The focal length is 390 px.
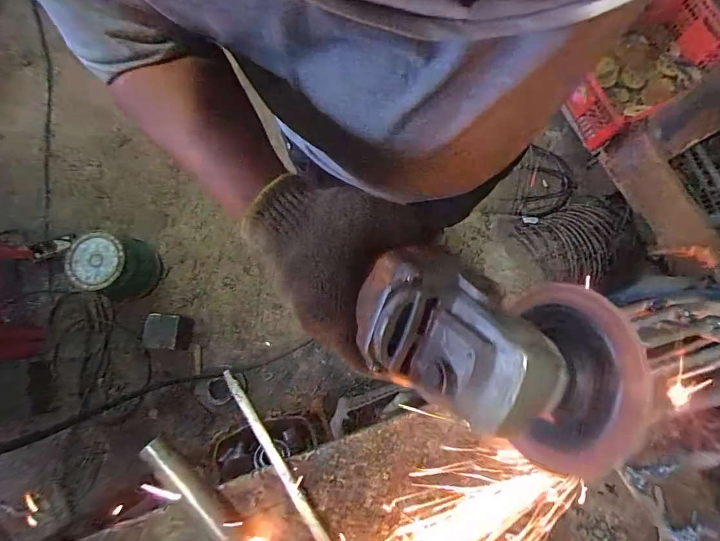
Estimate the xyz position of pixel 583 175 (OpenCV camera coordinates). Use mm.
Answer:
(738, -313, 1290)

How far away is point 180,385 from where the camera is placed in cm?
117.5

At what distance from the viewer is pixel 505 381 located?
16.5 centimetres

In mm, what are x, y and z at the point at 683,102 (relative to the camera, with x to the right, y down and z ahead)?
(793, -412, 960)

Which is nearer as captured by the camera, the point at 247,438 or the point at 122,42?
the point at 122,42

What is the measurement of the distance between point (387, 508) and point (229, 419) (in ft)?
3.120

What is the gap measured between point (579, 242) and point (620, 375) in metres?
1.152

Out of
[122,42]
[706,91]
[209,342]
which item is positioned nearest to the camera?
[122,42]

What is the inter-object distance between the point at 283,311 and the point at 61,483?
30.13 inches

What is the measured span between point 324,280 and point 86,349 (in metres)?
1.237

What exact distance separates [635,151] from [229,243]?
1212mm

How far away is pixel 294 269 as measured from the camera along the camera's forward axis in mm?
245

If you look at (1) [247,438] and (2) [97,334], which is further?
(2) [97,334]

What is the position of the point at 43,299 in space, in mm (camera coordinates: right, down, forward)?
(-906, 84, 1112)

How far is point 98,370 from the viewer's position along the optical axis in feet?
3.928

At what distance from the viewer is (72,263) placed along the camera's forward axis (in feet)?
3.464

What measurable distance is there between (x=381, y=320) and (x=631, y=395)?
0.113 m

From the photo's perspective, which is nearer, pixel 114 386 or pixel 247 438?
pixel 247 438

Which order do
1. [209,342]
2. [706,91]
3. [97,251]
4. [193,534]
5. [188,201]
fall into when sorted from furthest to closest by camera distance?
[188,201]
[209,342]
[97,251]
[706,91]
[193,534]

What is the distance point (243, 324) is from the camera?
1224 mm

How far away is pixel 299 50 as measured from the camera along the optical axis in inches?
10.45

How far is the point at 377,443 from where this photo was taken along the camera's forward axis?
0.331m

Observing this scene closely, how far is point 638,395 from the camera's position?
6.59 inches
